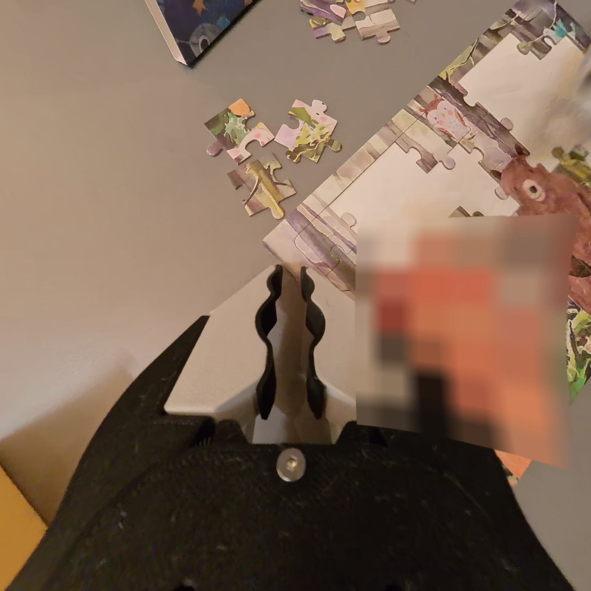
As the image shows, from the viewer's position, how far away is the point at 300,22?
0.174 meters

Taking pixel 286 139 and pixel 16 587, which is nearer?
pixel 16 587

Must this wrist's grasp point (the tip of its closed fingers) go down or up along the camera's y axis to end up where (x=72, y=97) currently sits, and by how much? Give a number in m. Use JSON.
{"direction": "up", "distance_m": 0.108}

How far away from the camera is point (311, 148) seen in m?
0.165

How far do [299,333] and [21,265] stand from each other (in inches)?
6.52

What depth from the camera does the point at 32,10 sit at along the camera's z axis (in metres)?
0.157

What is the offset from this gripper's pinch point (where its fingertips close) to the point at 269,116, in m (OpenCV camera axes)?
(-0.017, -0.105, 0.013)

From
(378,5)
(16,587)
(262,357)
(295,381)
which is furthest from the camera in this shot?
(378,5)

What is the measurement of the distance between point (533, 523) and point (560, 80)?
1.017 ft

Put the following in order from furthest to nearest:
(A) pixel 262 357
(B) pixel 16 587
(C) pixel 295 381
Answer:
(C) pixel 295 381
(A) pixel 262 357
(B) pixel 16 587

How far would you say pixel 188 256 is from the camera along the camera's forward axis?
15.1cm

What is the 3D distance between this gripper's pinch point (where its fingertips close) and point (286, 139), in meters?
0.090

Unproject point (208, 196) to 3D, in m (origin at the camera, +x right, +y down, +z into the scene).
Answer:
(-0.054, -0.062, 0.156)

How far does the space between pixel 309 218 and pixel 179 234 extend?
0.081 m

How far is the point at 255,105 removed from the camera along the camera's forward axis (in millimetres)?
165

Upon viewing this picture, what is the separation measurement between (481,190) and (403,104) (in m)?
0.082

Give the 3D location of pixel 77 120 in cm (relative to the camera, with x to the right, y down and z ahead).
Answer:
(-13.4, -10.8, 15.3)

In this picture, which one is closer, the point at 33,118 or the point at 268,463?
the point at 268,463

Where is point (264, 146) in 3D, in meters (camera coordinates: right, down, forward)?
(-0.020, -0.098, 0.163)

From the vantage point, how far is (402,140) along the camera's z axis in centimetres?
17.2

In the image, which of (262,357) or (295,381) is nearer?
(262,357)

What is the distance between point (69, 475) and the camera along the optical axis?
0.133 m

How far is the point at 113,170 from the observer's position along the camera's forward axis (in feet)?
0.498

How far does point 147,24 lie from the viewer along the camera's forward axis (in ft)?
0.535

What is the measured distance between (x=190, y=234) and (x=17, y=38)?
163 mm

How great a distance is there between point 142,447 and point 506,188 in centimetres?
24.5

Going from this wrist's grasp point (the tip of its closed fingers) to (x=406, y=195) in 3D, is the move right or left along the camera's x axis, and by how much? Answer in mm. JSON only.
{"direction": "right", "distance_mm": 75}
